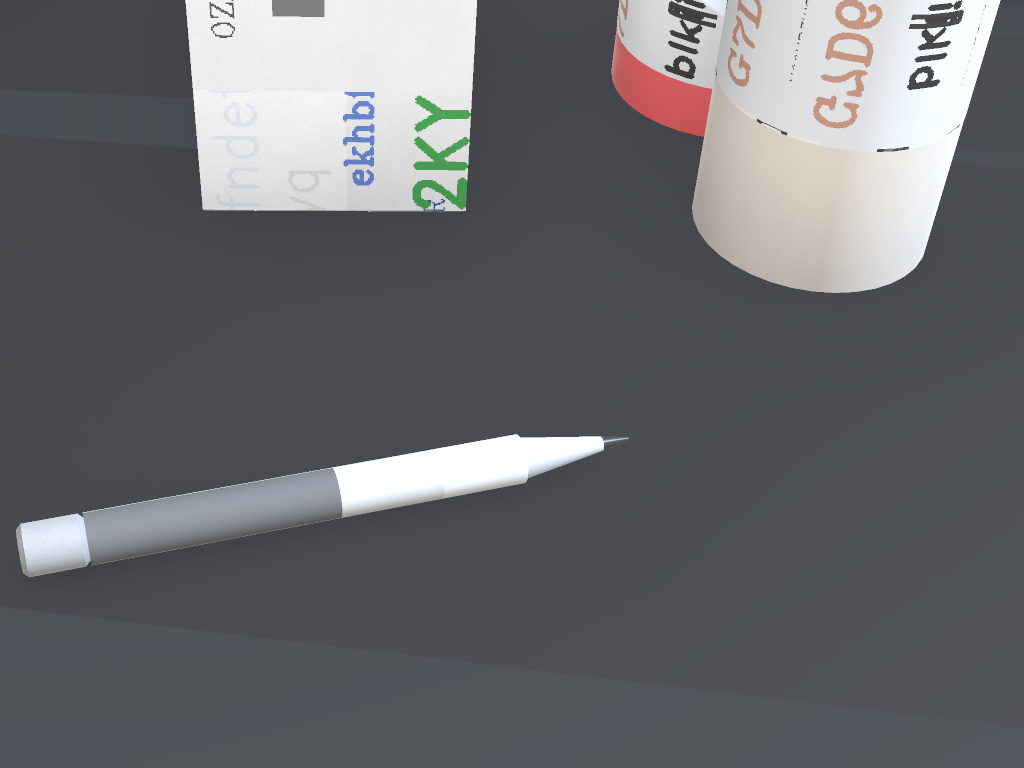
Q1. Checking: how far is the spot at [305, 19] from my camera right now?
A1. 34.3 cm

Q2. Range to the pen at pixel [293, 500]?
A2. 29.1 cm

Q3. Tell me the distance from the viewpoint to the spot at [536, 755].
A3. 26.1 cm

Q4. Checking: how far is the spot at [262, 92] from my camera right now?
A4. 35.5 cm

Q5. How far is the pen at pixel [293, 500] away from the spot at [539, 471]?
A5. 5.1 cm

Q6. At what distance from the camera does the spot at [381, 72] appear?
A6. 35.4 cm

